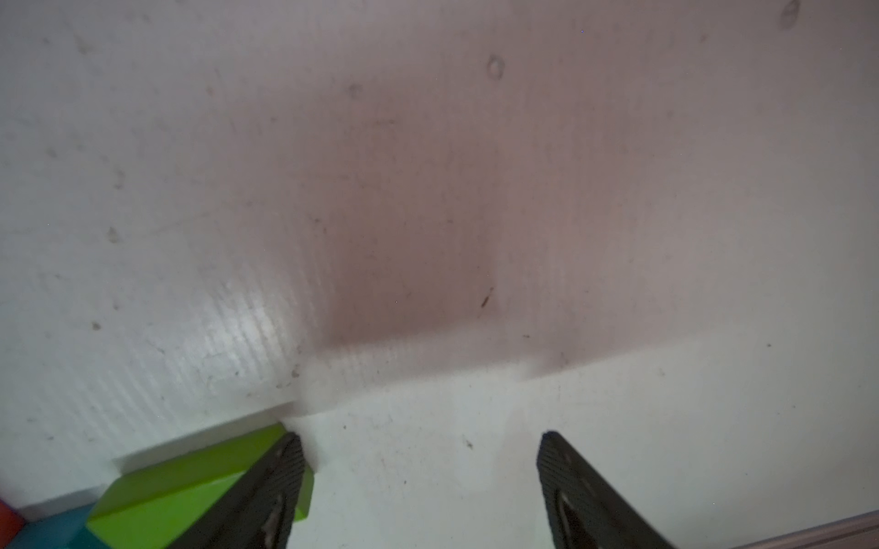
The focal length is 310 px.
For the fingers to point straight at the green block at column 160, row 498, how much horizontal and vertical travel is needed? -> Left 8.4 centimetres / down 1.4 centimetres.
